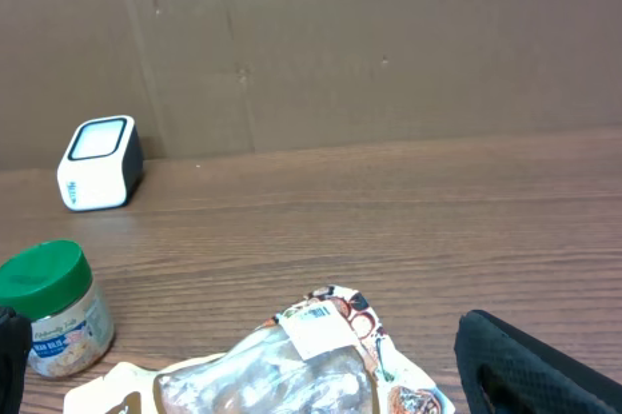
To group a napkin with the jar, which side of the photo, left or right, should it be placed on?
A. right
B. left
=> B.
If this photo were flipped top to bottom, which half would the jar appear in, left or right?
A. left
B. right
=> A.
